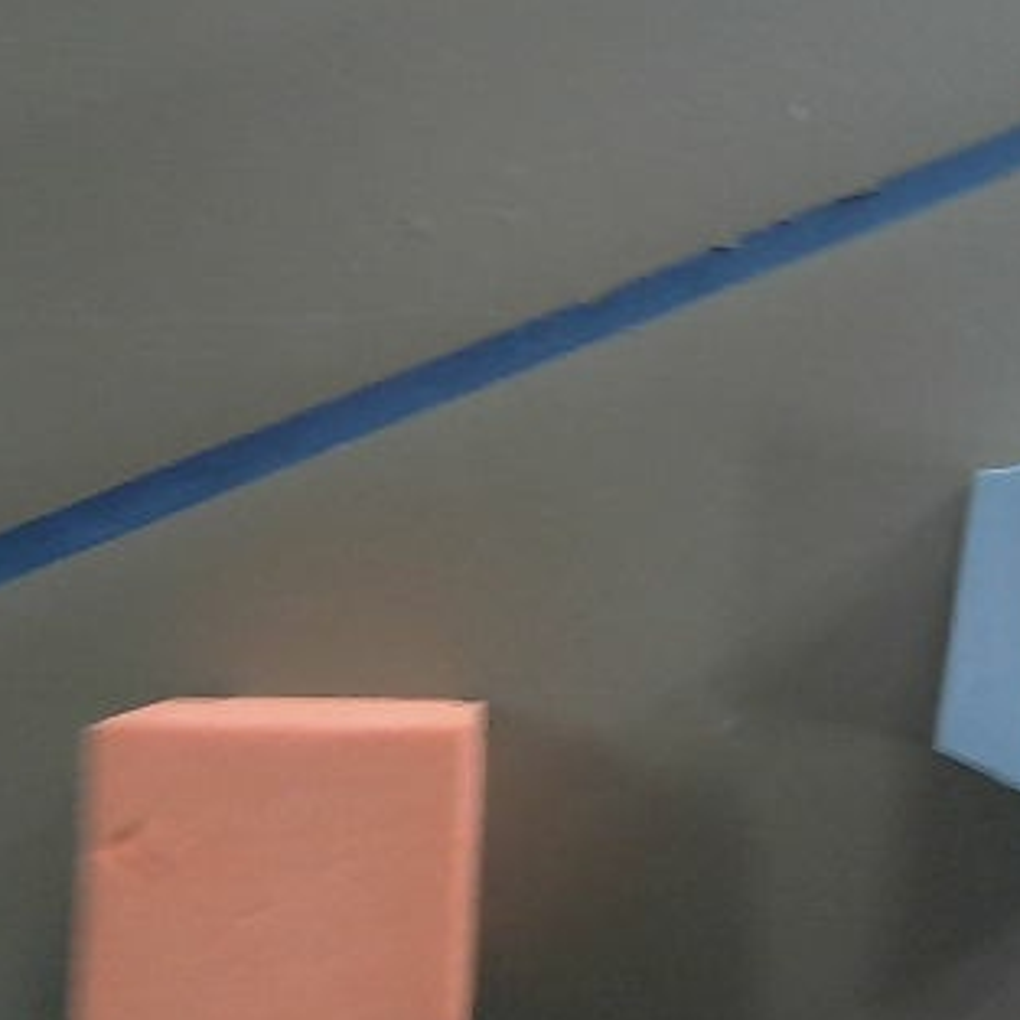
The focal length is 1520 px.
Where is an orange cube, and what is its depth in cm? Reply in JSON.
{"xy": [281, 845], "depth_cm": 25.8}
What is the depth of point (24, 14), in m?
0.318
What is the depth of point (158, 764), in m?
0.256
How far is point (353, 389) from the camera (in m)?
0.322
